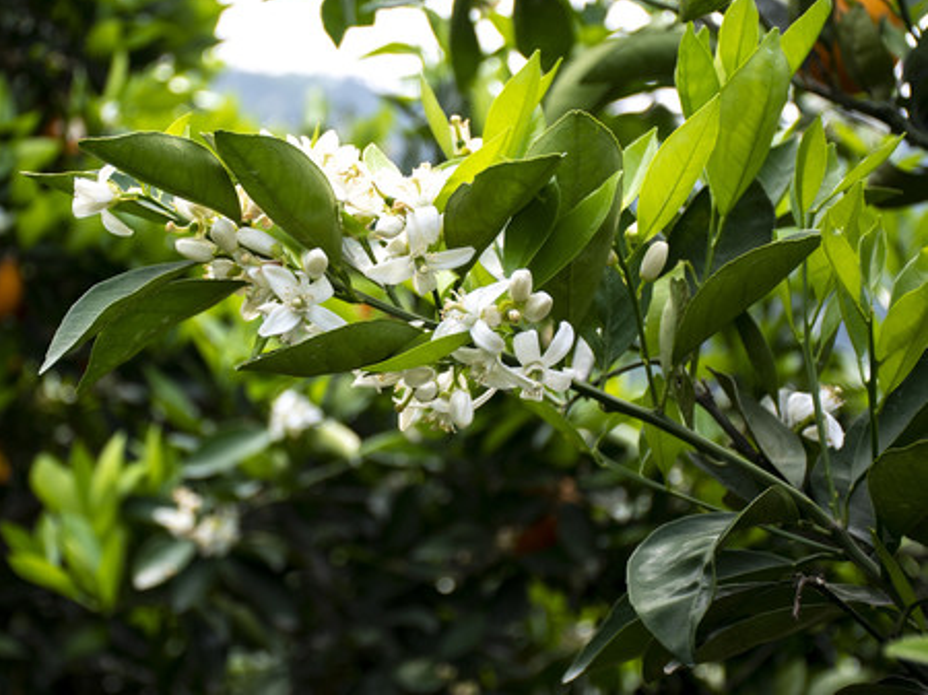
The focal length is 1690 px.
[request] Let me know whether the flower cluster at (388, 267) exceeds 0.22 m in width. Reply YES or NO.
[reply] NO
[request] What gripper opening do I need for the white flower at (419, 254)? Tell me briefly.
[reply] 0.04 m wide.
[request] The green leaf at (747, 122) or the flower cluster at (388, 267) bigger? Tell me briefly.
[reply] The flower cluster is physically larger.
